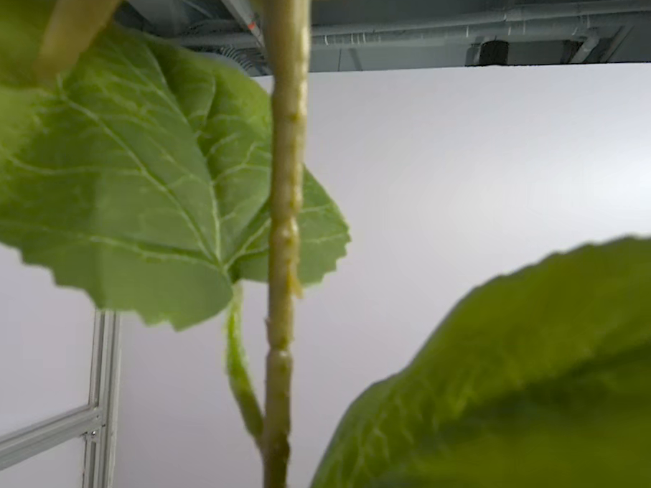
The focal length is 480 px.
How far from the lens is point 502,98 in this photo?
693 millimetres

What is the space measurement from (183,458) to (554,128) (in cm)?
69.8

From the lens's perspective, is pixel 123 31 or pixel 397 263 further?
pixel 397 263

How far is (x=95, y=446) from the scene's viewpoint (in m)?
0.767

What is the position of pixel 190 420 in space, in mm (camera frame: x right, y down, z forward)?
(-225, 276, 753)

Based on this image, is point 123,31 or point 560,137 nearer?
point 123,31

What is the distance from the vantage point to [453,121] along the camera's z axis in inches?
27.67

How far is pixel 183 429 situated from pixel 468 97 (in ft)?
2.059

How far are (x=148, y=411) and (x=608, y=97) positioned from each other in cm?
77.2

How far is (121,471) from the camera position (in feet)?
2.526

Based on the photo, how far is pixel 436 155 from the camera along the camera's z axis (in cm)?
70.5

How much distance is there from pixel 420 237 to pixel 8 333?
580 mm

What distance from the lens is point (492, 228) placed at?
0.682 meters

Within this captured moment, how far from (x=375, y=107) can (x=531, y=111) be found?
0.196 m

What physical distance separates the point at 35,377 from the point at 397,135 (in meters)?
0.617

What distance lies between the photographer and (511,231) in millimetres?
678

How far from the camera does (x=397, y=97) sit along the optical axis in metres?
0.722

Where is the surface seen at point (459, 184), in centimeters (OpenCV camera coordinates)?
(17.2, -6.9, 69.6)

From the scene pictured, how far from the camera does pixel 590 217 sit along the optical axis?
661 millimetres

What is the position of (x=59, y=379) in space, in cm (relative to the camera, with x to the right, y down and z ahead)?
(-42.2, 20.0, 69.8)
